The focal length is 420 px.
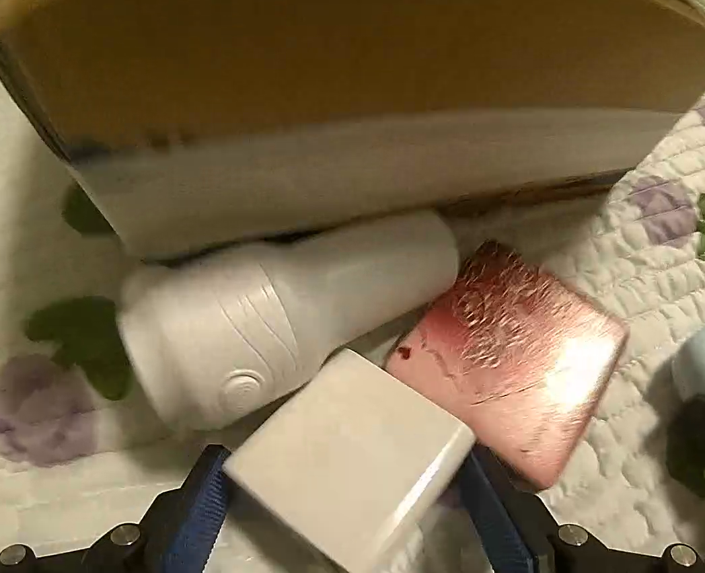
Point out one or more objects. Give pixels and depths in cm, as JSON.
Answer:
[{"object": "open cardboard box", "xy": [348, 89], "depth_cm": 7.9}, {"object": "white charger block", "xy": [354, 464], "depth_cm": 9.1}, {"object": "white bottle", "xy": [288, 323], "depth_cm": 9.7}]

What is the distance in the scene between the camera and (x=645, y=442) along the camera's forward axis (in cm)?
10.7

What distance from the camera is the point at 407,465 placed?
9.1 centimetres

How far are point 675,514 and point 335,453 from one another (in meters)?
0.116

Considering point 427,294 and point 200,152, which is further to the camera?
point 427,294

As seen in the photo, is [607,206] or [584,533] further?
[607,206]

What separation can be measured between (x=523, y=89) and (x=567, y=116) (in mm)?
25

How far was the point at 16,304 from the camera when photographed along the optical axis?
11.8 cm

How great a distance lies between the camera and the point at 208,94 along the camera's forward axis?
6.9 centimetres

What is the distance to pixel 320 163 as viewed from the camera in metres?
0.096

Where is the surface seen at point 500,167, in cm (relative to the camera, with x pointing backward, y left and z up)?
(-12.1, -4.6, 3.8)

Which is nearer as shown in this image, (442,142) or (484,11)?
(484,11)

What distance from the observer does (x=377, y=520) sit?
0.083 metres

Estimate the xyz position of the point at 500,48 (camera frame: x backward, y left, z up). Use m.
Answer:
(-0.077, -0.032, 0.054)

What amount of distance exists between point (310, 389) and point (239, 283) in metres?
0.032

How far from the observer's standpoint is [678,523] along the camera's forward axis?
0.087 meters

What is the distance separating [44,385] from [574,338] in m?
0.175

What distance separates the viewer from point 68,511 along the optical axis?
0.089 m
